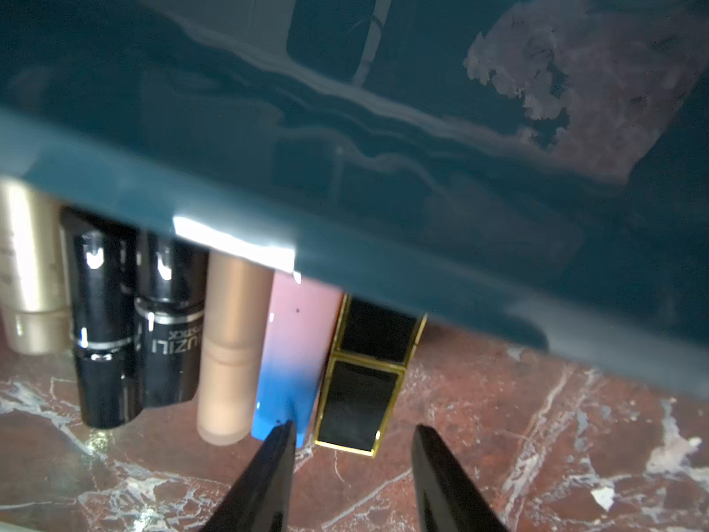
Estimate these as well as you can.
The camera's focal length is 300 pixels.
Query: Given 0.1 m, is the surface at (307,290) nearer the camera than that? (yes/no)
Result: Yes
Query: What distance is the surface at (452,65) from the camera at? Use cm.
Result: 7.5 cm
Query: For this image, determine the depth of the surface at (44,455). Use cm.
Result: 14.6 cm
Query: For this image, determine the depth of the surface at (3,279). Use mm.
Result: 86 mm
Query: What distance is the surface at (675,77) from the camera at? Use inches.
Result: 2.9 in
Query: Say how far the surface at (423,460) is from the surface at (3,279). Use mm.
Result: 131 mm
